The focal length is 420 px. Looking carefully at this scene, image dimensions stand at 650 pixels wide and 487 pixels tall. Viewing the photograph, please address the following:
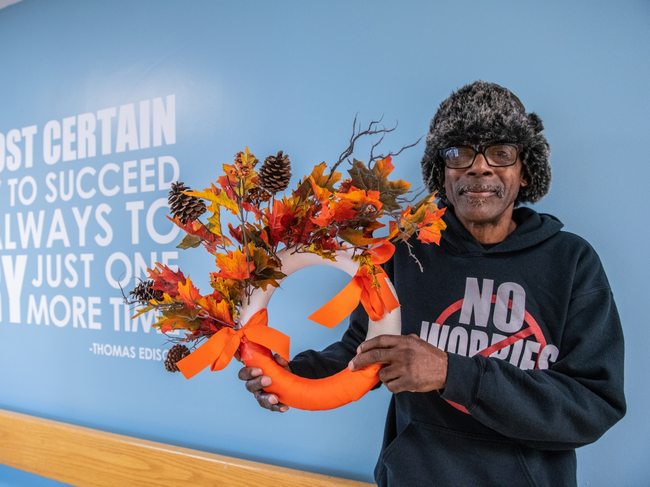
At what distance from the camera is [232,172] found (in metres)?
0.64

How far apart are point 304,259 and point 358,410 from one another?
620mm

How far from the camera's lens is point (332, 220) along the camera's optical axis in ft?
2.00

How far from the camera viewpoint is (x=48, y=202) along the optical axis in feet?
5.26

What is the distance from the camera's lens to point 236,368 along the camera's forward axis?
4.13 feet

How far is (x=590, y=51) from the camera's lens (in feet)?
3.16

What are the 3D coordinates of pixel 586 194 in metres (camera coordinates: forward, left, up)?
(0.98, -0.60, 0.11)

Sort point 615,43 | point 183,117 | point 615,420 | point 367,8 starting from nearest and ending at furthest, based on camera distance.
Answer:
point 615,420 < point 615,43 < point 367,8 < point 183,117

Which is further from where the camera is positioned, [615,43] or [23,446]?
[23,446]

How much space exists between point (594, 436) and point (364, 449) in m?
0.59

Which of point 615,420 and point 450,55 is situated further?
point 450,55

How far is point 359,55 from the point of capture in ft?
3.74

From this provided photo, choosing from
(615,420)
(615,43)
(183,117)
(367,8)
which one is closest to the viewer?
(615,420)

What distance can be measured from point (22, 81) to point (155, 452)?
154cm

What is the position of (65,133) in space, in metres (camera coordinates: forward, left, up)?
(1.58, 0.99, 0.42)

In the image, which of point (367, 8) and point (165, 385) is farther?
point (165, 385)

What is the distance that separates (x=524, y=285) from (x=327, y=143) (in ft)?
2.06

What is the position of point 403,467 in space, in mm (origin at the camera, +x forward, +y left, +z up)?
(837, -153, -443)

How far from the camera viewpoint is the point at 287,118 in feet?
4.00

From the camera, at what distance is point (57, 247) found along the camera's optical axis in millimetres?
1580

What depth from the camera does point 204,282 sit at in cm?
133

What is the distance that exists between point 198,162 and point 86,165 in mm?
513

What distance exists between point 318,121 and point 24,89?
4.35ft
